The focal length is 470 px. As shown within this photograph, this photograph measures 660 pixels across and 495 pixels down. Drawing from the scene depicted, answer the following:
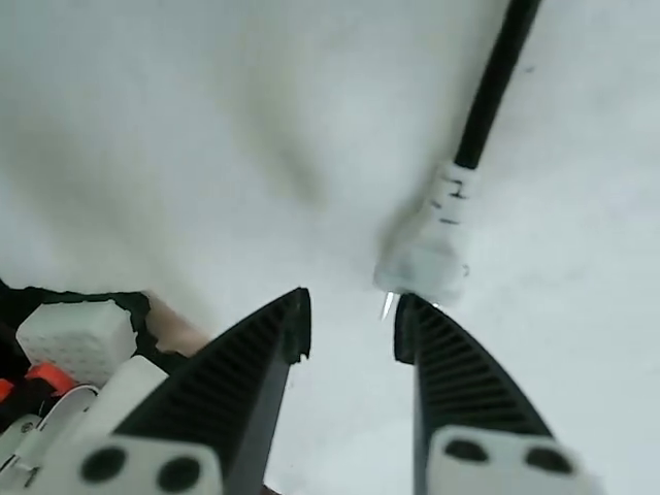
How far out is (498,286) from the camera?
0.418 feet

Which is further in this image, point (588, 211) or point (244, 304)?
point (244, 304)

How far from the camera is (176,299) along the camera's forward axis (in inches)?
6.98

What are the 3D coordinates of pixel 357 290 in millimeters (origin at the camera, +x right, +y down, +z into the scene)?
(10, 15, 145)

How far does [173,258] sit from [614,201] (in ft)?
0.42

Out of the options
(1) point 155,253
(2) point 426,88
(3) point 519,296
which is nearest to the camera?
(2) point 426,88

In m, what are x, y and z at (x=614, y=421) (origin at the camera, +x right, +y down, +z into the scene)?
(0.092, 0.057, 0.149)

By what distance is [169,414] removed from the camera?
0.09m

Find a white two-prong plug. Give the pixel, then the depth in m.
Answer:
[426,253], 0.124 m

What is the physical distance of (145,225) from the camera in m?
0.15

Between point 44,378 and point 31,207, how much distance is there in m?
0.09

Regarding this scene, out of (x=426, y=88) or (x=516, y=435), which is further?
(x=426, y=88)

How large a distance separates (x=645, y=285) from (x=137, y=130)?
13.6cm

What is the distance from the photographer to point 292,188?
12.6 centimetres

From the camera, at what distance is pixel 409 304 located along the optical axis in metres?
0.12

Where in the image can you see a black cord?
(494,81)

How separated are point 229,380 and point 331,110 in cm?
6.4

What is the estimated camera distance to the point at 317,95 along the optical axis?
0.352ft

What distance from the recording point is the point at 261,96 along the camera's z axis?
0.364 ft
